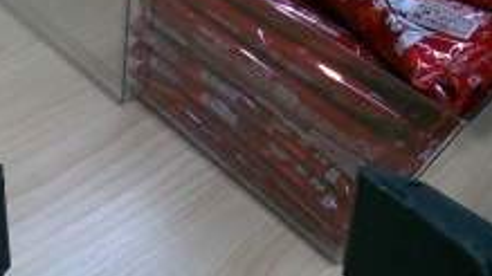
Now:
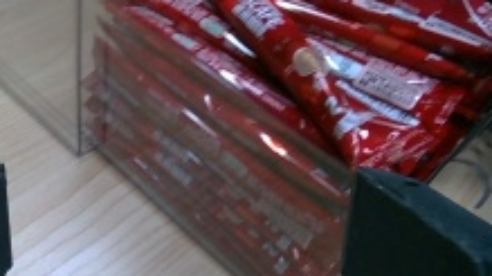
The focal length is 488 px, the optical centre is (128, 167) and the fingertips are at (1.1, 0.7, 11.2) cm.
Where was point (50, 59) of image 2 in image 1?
[93, 14]
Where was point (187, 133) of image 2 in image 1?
[237, 68]
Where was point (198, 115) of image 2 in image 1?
[249, 49]
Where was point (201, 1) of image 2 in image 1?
out of view
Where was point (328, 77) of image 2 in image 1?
[386, 0]
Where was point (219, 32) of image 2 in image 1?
out of view
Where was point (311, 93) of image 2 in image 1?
[369, 14]
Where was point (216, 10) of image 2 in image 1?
out of view
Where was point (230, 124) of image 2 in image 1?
[282, 55]
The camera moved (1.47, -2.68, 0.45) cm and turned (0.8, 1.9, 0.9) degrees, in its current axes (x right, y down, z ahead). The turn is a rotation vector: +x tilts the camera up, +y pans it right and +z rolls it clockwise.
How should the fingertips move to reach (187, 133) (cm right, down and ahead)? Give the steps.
Same point in image 1: (237, 68)
Lens distortion: small
Without the rotation = (237, 68) rotated by (-0.8, -1.9, -0.9) degrees = (218, 74)
Parallax in y = 74 - 133 = -59 px
Pixels from centre = 74 - 167 = -93 px
Depth = (focal length × move down - pixels from centre × move ahead) / parallax = (488 × (-2.68) - (-93) × 0.45) / (-59) = (-1307.84 - (-41.85)) / (-59) = -1265.99 / (-59) = 21.5 cm
Right of the camera = (x - centre x) × depth / focal length = (187 - 128) × 21.5 / 488 = 2.6 cm
Down from the camera = (y - centre y) × depth / focal length = (133 - 167) × 21.5 / 488 = -1.5 cm
From the fingertips = (right, down, depth) - fingertips = (2.6, -1.5, 21.5) - (1.1, 0.7, 11.2) = (1.5, -2.2, 10.3) cm
Between the fingers? no
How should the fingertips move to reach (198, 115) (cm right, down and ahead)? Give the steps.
Same point in image 1: (249, 49)
Lens distortion: small
Without the rotation = (249, 49) rotated by (-0.8, -1.9, -0.9) degrees = (230, 55)
Parallax in y = 55 - 115 = -60 px
Pixels from centre = 55 - 167 = -112 px
Depth = (focal length × move down - pixels from centre × move ahead) / parallax = (488 × (-2.68) - (-112) × 0.45) / (-60) = (-1307.84 - (-50.4)) / (-60) = -1257.44 / (-60) = 21.0 cm
Right of the camera = (x - centre x) × depth / focal length = (198 - 128) × 21.0 / 488 = 3.0 cm
Down from the camera = (y - centre y) × depth / focal length = (115 - 167) × 21.0 / 488 = -2.2 cm
From the fingertips = (right, down, depth) - fingertips = (3.0, -2.2, 21.0) - (1.1, 0.7, 11.2) = (1.9, -2.9, 9.8) cm
Between the fingers? no
